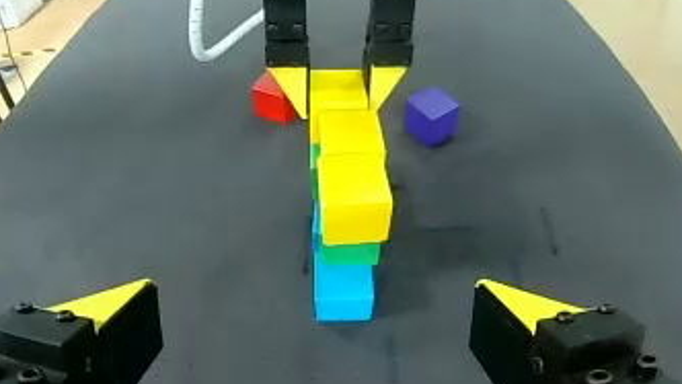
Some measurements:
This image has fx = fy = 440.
A curtain drawn sideways across the camera's view hides the purple cube at column 430, row 109 sooner than the red cube at column 270, row 103. Was it drawn from the right or left?
=> right
If this photo were mirrored horizontally, would the red cube at column 270, row 103 appear to the right or left of the purple cube at column 430, row 109?
=> right
A caption banner slides in from one edge of the photo. From which edge, bottom or top, must it come to cover the yellow cube at column 352, row 179 before the purple cube at column 430, row 109?
=> bottom
